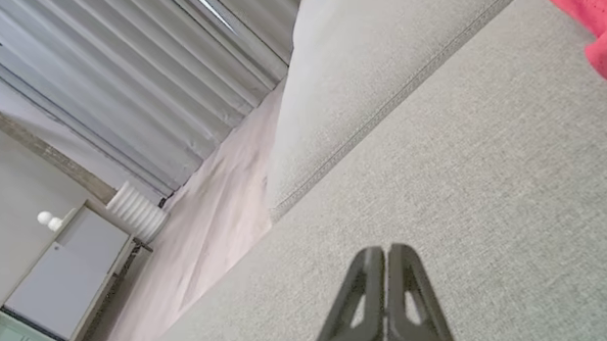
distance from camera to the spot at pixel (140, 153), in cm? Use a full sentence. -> Relative to the camera, the spot at pixel (140, 153) sits at a depth of 413.9 centimetres.
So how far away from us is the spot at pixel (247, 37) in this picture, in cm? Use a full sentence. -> Measured from the camera, the spot at pixel (247, 37) is 373.0 centimetres away.
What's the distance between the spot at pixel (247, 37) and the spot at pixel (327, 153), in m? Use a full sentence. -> The 3D distance between the spot at pixel (247, 37) and the spot at pixel (327, 153) comes to 3.238 metres.
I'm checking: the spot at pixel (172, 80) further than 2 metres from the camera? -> Yes.
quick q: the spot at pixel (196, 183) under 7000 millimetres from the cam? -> Yes.
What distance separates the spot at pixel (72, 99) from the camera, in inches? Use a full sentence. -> In camera coordinates, the spot at pixel (72, 99) has a depth of 157.0 inches.
